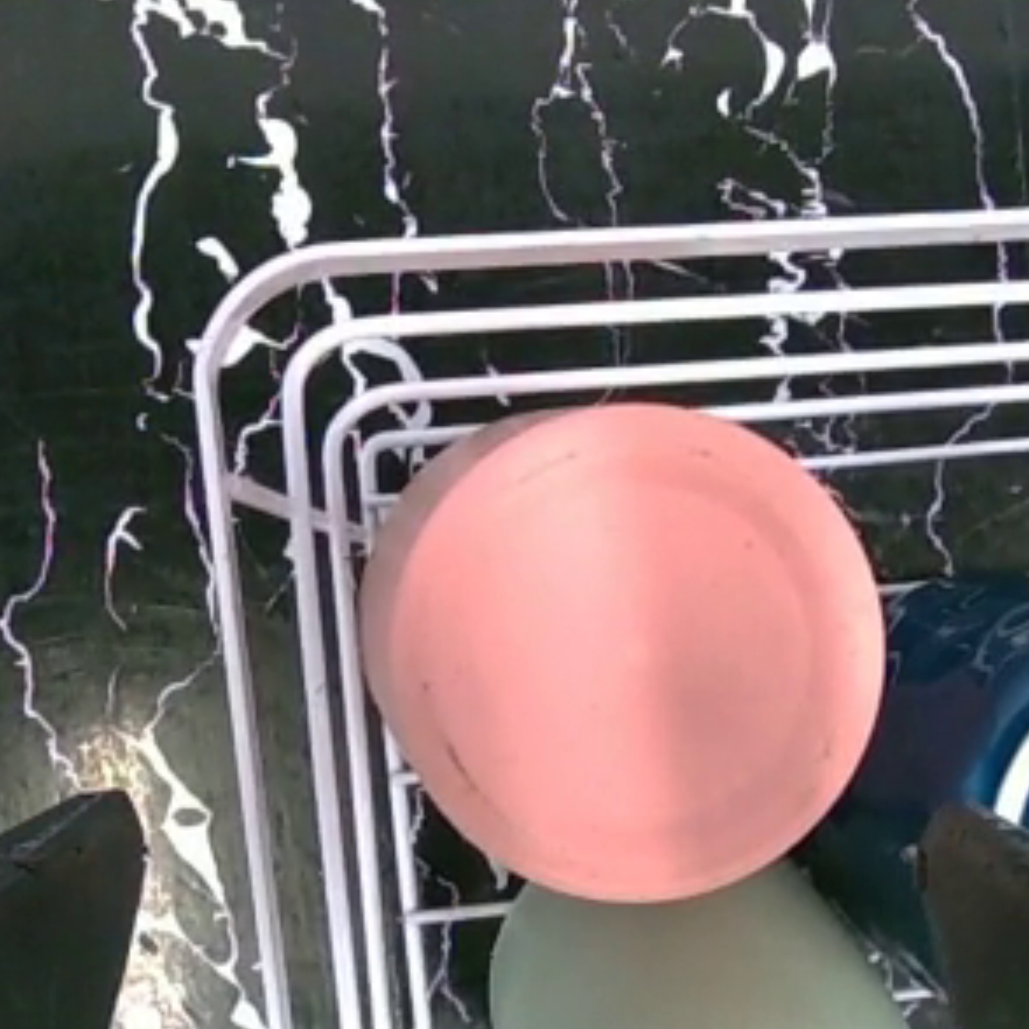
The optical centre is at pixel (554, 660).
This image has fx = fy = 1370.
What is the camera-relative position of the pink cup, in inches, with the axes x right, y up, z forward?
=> (0.3, 0.2, 6.4)
